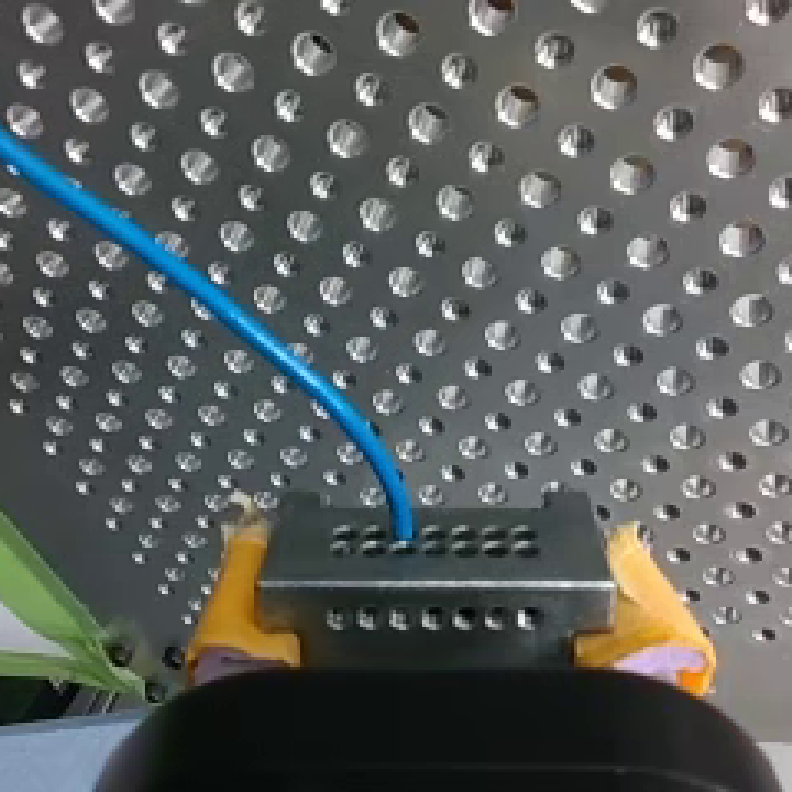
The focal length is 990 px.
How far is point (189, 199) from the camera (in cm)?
25.1
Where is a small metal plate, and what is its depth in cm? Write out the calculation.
Pixel: (473, 598)
Edge pixels: (262, 580), (612, 580)
Apparent size = 612 - 262 = 350 px
Actual size ≈ 3.9 cm
Depth = focal length × actual size / apparent size = 990 × 3.9 / 350 = 11.0 cm
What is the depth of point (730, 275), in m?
0.225
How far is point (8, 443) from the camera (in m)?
0.346
